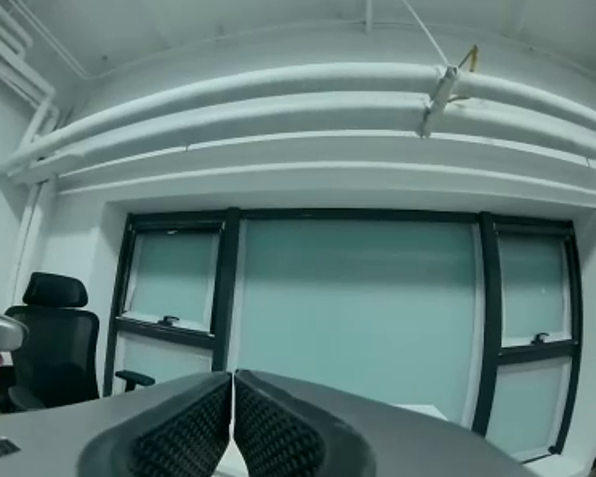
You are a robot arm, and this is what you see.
Give the depth of the surface at 245,109 relative to the camera. Give it in m.
=> 1.11m
How far from the camera would you say the surface at 173,237 is? Give it in m.
=> 1.70m
How far would I have to move to get from the surface at 140,64 to the surface at 247,255 in a straight line? Give it in m.
=> 2.11m
distance camera the surface at 247,255
Give it in m.
=> 1.65m
Tell me the distance between the surface at 173,237 and the surface at 88,245. Give it in m.
=> 0.66m
From where this photo was taken, how far away is the surface at 88,245? Give it in m.
=> 1.35m
camera distance: the surface at 88,306 less than the surface at 140,64? True or false?
=> true
